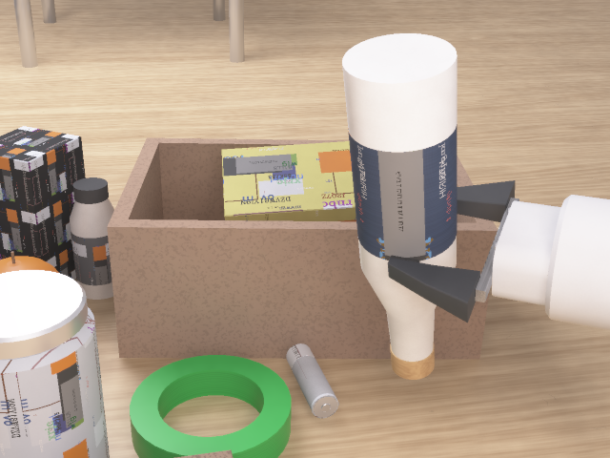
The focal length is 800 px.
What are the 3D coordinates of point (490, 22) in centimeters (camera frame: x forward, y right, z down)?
(191.8, 44.3, -49.3)

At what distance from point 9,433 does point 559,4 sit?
202.3 centimetres

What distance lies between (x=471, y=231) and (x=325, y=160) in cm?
16.5

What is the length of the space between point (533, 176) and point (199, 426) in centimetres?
62.4

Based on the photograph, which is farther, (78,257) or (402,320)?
(78,257)

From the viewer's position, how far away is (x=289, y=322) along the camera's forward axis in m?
0.65

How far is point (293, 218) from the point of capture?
2.277ft

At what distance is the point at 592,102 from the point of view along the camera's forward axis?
1346mm

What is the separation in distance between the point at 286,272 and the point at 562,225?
0.845 ft

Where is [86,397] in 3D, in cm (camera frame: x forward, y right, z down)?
(49.1, -13.4, 10.3)

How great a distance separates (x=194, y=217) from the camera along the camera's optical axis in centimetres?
81.4

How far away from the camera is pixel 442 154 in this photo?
0.43m

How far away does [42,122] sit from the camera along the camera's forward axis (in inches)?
46.81

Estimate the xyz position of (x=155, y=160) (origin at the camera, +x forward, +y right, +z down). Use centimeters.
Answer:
(76.0, -14.1, -6.4)

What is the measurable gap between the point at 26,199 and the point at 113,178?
305 millimetres

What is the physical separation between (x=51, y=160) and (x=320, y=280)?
0.27 m

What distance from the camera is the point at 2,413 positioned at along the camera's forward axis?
1.517 feet

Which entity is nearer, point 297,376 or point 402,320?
point 402,320

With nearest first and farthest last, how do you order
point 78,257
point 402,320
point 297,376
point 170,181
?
point 402,320 < point 297,376 < point 78,257 < point 170,181

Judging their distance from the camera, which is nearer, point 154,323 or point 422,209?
point 422,209

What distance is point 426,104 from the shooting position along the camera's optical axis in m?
0.41

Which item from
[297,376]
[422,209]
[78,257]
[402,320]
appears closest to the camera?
[422,209]

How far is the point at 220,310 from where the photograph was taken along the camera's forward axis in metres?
0.65
